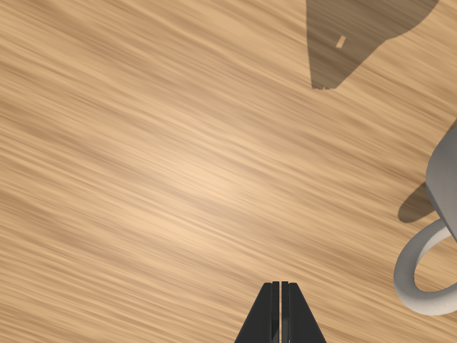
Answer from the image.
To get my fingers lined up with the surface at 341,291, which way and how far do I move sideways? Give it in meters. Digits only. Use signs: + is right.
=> 0.036
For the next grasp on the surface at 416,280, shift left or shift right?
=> right
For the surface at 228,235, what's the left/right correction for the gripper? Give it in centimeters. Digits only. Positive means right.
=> -2.9
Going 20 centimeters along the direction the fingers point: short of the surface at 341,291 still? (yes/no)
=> no
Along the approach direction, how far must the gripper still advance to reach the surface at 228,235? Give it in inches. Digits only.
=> 3.8
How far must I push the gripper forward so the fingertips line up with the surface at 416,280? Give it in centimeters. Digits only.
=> 9.9
